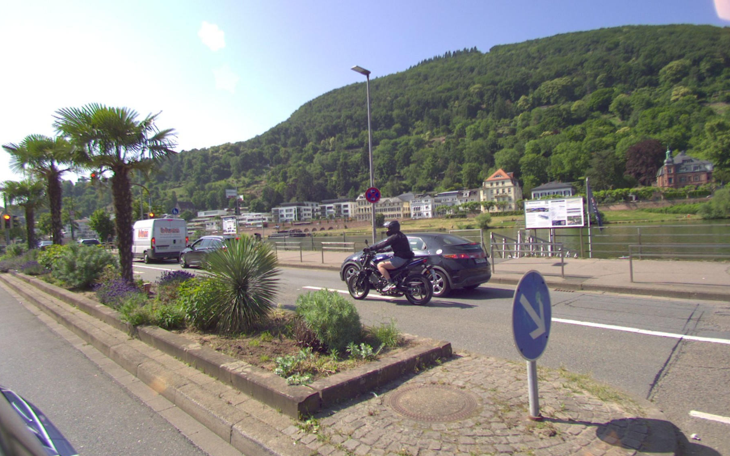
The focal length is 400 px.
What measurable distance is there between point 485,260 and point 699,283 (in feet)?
15.0

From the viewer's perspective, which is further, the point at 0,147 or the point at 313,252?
the point at 313,252

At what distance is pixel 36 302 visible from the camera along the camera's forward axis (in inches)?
340

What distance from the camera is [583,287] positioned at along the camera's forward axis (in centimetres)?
962

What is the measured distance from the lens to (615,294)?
8.99m

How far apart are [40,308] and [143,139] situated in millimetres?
3908

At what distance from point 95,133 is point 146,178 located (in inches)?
49.3

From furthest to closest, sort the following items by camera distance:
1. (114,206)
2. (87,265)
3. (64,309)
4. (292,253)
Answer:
(292,253), (87,265), (114,206), (64,309)

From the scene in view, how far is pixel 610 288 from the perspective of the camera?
9.25m

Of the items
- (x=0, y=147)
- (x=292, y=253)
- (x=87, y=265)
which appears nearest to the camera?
(x=87, y=265)

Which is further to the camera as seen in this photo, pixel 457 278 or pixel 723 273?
pixel 723 273

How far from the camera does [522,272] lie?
11.9 m

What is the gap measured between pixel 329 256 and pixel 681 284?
15.2 metres

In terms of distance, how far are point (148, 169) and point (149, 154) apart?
0.38 metres

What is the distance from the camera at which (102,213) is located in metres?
47.6

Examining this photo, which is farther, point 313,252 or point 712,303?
point 313,252

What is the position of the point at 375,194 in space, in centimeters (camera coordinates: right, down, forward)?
(38, -121, 1508)

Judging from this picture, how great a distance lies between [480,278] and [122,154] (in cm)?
830

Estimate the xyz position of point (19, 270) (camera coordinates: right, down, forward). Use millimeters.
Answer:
(-11773, 1401, 13546)

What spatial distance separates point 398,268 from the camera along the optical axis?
8.06m

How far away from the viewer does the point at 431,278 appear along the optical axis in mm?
7838

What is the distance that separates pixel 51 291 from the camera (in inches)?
359

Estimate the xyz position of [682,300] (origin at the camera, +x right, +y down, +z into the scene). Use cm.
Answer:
(624, 139, 805)
